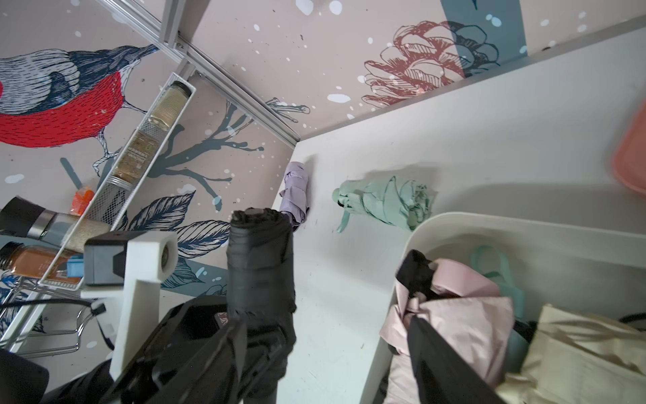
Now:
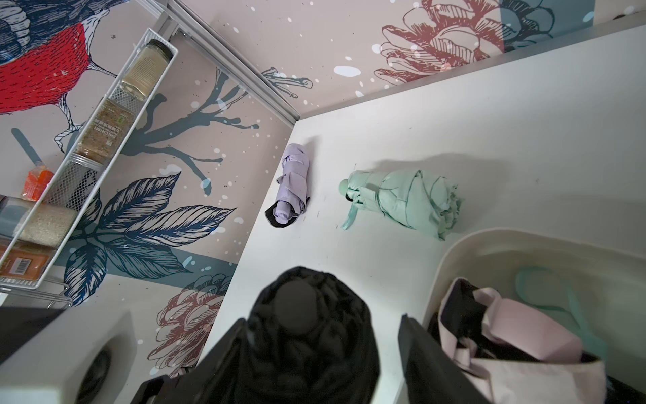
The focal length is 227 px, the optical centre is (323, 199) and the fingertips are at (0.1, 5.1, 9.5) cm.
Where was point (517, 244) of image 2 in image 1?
[467, 227]
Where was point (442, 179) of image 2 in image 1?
[411, 181]
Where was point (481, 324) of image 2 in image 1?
[431, 283]
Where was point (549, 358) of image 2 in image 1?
[469, 295]
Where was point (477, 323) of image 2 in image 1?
[429, 283]
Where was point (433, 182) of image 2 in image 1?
[403, 184]
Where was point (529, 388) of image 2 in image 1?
[453, 315]
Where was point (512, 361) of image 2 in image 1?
[444, 299]
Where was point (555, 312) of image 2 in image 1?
[494, 277]
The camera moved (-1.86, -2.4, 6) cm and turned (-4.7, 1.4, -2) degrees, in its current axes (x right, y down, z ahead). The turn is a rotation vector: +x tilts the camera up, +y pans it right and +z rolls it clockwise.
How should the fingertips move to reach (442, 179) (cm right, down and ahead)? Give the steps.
In image 1: (411, 181)
Lens distortion: small
Without the rotation = (411, 181) rotated by (4.7, -1.4, 2) degrees = (406, 165)
Disparity in x = 406 − 442 = -36 px
Pixels from centre = 406 − 323 = 83 px
Depth = (focal length × move right − pixels from centre × move ahead) / disparity = (227 × (-1.86) − 83 × 6) / (-36) = (-422.22 − 498) / (-36) = -920.22 / (-36) = 25.6 cm
Right of the camera ≈ 13.4 cm
Down from the camera ≈ -2.1 cm
Offset = (right, down, depth) − fingertips = (13.4, -2.1, 25.6) − (0.1, 5.1, 9.5) = (13.3, -7.2, 16.1) cm
Would closing now pinch that exact spot? no
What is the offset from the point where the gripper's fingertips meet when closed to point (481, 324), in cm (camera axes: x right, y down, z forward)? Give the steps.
In image 1: (431, 283)
Lens distortion: small
Without the rotation = (431, 283) rotated by (4.7, -1.4, 2) degrees = (419, 265)
Disparity in x = 419 − 481 = -62 px
Pixels from centre = 419 − 323 = 96 px
Depth = (focal length × move right − pixels from centre × move ahead) / disparity = (227 × (-1.86) − 96 × 6) / (-62) = (-422.22 − 576) / (-62) = -998.22 / (-62) = 16.1 cm
Right of the camera ≈ 11.2 cm
Down from the camera ≈ 8.3 cm
Offset = (right, down, depth) − fingertips = (11.2, 8.3, 16.1) − (0.1, 5.1, 9.5) = (11.1, 3.2, 6.6) cm
Would closing now pinch that exact spot? no
